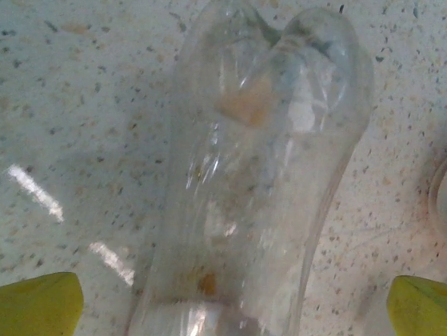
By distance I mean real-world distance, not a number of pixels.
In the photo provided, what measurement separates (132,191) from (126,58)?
2.03 inches

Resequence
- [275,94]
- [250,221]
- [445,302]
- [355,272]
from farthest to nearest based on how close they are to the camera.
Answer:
[355,272] > [250,221] > [275,94] > [445,302]

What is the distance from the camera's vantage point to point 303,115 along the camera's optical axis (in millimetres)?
127

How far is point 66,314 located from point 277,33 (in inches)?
4.81

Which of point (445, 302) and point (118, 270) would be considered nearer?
point (445, 302)

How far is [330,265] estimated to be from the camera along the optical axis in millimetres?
156

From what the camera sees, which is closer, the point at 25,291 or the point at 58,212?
the point at 25,291

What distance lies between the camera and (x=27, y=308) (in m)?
0.071

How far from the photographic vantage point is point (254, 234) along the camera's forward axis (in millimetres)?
142

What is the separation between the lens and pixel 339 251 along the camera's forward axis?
15.6cm

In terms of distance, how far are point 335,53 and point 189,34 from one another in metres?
0.060

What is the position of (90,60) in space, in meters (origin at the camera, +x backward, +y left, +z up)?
(-0.115, 0.049, 0.039)

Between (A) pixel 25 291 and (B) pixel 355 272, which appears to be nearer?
(A) pixel 25 291

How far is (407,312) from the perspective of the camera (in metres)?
0.082

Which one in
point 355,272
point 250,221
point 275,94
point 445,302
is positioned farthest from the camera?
point 355,272

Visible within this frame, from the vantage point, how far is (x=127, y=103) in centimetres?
12.1

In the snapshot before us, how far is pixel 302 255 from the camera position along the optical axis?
0.151 metres

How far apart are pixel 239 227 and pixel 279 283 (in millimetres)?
39

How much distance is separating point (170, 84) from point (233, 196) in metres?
0.052

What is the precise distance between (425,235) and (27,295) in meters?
0.182

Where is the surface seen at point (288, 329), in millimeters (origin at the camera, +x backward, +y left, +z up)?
(-159, -34, -84)

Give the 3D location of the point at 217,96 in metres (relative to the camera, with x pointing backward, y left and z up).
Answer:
(-0.119, 0.002, 0.027)

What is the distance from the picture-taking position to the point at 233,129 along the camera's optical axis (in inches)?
4.91
